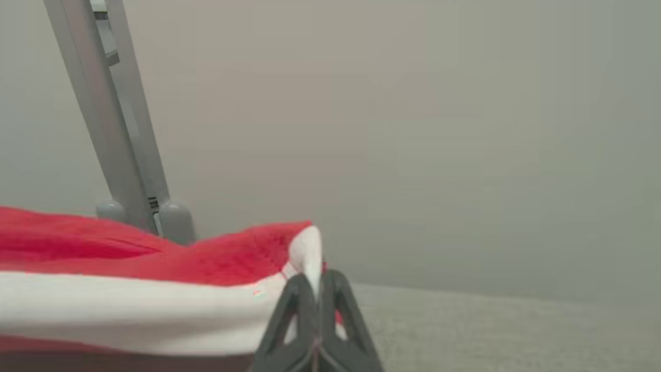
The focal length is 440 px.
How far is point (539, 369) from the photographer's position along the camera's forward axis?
0.17 m

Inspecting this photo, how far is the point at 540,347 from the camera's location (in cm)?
18.0

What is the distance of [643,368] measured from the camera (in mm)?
169

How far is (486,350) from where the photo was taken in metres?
0.18

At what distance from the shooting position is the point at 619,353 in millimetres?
176
